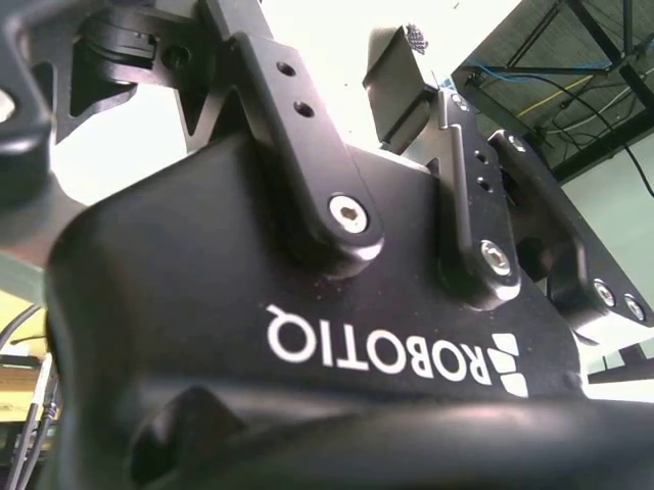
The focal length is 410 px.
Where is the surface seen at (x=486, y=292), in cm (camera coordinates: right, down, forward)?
(3.5, 1.0, 8.6)

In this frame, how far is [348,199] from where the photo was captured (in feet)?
0.257

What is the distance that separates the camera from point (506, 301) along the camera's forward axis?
9.6 cm

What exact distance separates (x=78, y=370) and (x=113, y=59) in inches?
3.59

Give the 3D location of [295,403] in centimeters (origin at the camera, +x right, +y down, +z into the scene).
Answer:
(-0.4, 2.4, 6.1)

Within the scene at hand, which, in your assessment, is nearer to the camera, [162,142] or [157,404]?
[157,404]

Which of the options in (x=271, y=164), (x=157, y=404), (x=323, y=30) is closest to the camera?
(x=157, y=404)

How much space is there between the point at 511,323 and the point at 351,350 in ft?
0.148

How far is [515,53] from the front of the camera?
1282 mm

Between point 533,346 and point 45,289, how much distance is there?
0.099 metres

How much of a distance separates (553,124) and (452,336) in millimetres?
1753

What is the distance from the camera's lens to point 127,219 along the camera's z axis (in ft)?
0.216

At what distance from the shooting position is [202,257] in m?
0.068

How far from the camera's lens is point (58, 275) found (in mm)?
63

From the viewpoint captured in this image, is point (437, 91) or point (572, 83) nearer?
point (437, 91)

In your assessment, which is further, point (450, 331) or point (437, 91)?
point (437, 91)

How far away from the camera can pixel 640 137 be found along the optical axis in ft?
4.372

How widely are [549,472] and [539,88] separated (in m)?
1.630

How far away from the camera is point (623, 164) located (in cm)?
138.5

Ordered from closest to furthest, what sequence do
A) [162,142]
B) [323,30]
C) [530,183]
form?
1. [530,183]
2. [323,30]
3. [162,142]

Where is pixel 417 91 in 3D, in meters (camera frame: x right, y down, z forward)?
(0.033, -0.054, 0.144)

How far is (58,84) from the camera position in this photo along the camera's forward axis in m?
0.094

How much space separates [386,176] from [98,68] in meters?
0.086
